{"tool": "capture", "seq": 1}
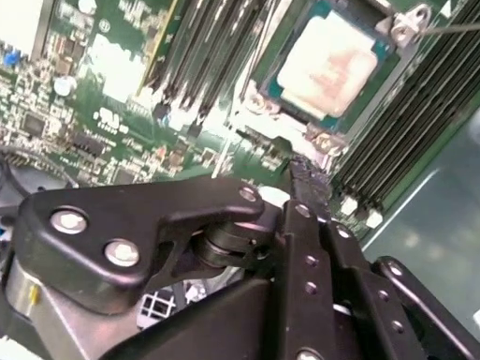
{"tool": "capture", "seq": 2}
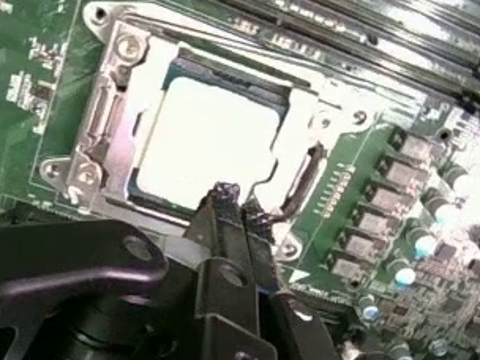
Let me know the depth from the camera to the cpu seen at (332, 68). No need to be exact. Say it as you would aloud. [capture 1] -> one hundred ninety-six millimetres
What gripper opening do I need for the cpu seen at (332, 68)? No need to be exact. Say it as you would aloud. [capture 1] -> forty-three millimetres
